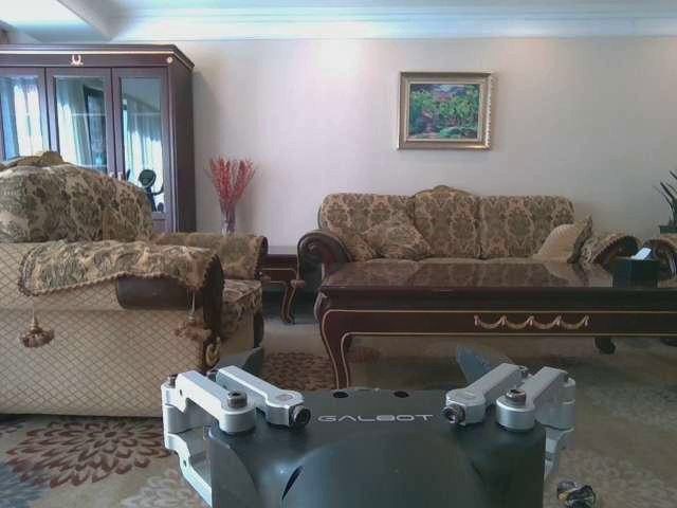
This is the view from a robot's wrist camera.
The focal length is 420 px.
So how far away from us is the point at [560, 254] in this picture, in metres? Use a full sentence.
Answer:
Relative to the camera, the point at [560, 254] sits at a depth of 2.95 m.
Give me the depth of the point at [556, 79]. In metres, please. Use a full sentence.
Answer:
Looking through the camera, the point at [556, 79] is about 3.54 m away.
Quick check: how far is the point at [557, 194] from the point at [139, 74], in metres? Use a full sentence.
Answer:
The distance separating the point at [557, 194] and the point at [139, 74] is roughly 3.61 m.
If you measured straight from the point at [183, 201] to the point at [560, 254] with a ruler, what would you get, in metres? Use a full sentence.
Answer:
distance from the point at [183, 201] to the point at [560, 254] is roughly 2.94 m
